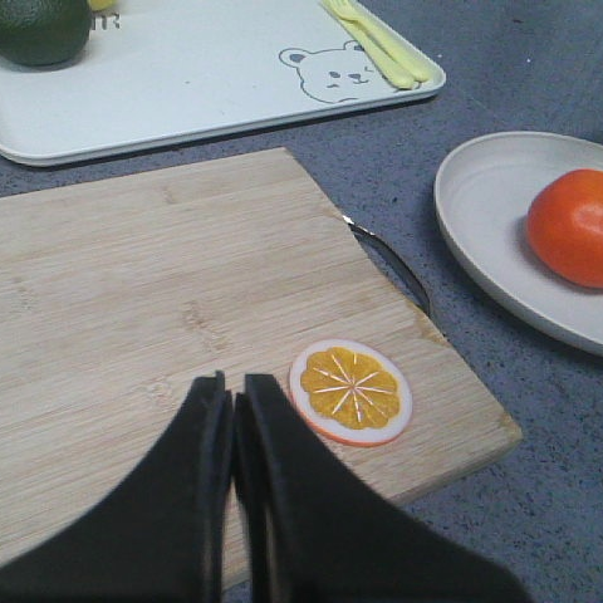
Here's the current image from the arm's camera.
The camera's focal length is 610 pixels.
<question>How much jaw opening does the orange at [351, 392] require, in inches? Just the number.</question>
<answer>2.3</answer>
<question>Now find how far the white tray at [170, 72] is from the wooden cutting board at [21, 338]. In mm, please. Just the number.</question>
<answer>289</answer>
